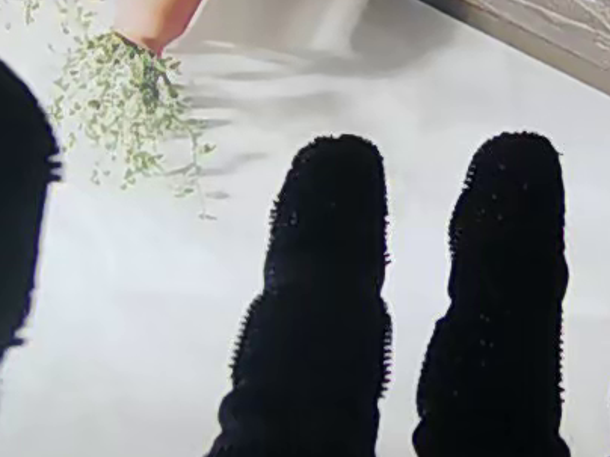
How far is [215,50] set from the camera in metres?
0.74

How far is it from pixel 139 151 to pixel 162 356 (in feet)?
0.60

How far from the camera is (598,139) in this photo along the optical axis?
598mm

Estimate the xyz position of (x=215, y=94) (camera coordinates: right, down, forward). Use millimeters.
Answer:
(-75, -119, 739)

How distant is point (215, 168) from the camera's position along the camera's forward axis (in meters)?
0.73

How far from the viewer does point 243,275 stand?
716 millimetres

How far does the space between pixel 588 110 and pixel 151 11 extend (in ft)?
1.32

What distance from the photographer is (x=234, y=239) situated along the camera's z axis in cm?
72.3

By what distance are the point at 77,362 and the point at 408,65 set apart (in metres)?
0.39

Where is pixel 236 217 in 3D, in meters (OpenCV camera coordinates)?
(-0.055, -0.010, 0.723)

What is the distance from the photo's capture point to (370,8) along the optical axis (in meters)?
0.69

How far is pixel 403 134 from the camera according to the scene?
2.196 ft

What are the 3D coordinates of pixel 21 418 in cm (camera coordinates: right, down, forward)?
(-24.7, 16.8, 78.3)

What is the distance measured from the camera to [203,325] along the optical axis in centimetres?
72.6

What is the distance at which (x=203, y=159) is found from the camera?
2.429ft
